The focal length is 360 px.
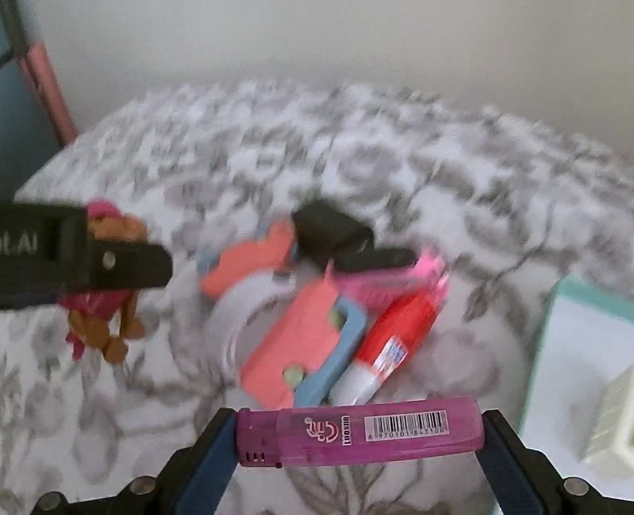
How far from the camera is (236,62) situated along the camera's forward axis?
595 millimetres

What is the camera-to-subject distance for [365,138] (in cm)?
34.6

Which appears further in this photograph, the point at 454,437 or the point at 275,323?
the point at 275,323

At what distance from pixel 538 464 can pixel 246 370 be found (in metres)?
0.131

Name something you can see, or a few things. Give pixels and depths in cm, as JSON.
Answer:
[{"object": "purple lighter", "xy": [358, 431], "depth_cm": 9.8}]

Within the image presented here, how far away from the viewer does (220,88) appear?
58.0cm

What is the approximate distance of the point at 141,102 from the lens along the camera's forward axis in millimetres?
680

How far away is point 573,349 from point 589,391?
0.027 m

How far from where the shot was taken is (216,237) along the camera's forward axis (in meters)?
0.283

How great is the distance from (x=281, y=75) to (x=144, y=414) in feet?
1.818

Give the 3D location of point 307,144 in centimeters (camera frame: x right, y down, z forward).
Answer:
(-1.2, -11.5, 35.5)

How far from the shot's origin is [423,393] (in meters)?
0.167

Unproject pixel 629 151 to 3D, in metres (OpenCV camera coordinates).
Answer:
(0.374, -0.154, 0.306)

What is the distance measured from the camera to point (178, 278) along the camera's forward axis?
10.20 inches

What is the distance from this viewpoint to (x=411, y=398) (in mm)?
167

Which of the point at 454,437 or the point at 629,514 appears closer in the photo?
the point at 629,514

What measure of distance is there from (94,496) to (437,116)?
45.5cm

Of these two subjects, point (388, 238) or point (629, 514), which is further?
point (388, 238)
